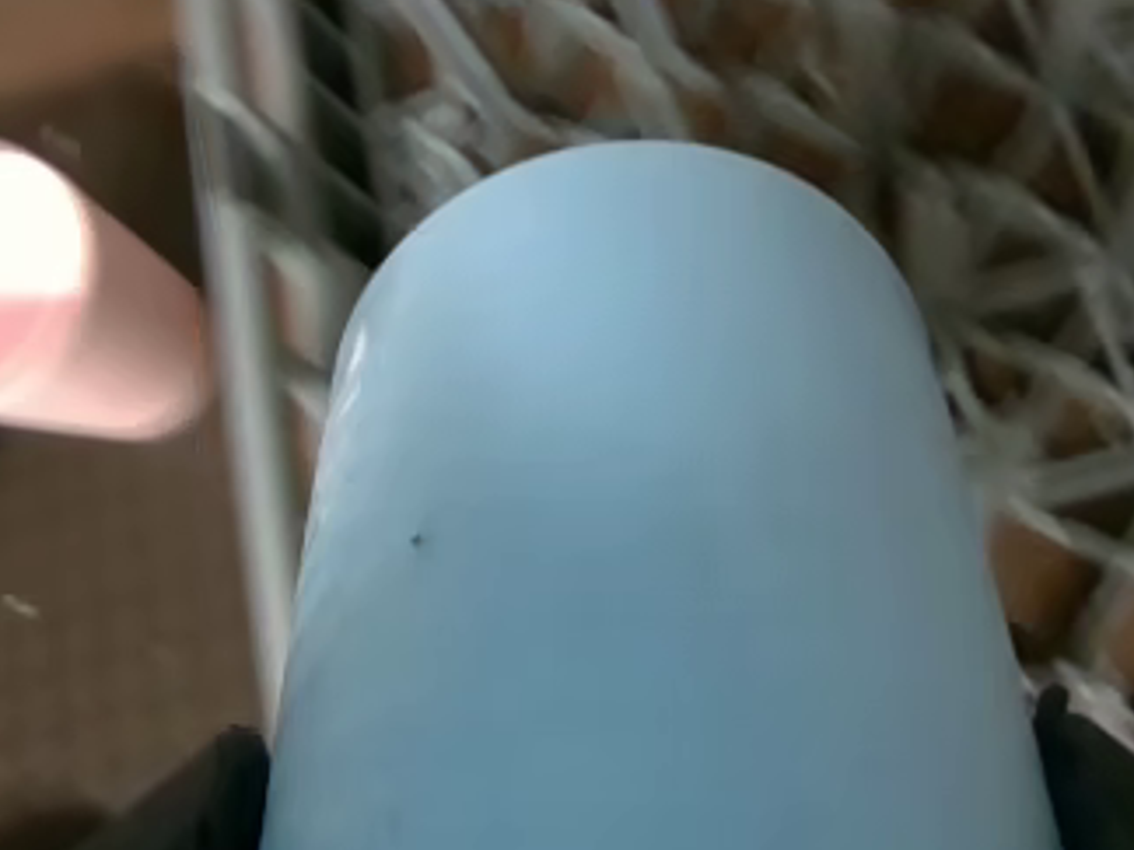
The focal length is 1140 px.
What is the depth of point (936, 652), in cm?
8.3
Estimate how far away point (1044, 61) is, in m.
0.322
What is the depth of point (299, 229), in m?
0.302
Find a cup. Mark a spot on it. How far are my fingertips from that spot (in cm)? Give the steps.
Where the fingertips would meet: at (627, 824), depth: about 9.5 cm
Cup: at (5, 320), depth: about 34.7 cm
Forward = object depth - fingertip depth = 34.7 - 9.5 = 25.2 cm
Right of the fingertips: about -19.2 cm
Down from the fingertips: about -6.2 cm
Total distance = sqrt(forward^2 + right^2 + down^2) = sqrt(25.2^2 + (-19.2)^2 + (-6.2)^2) = 32.3 cm
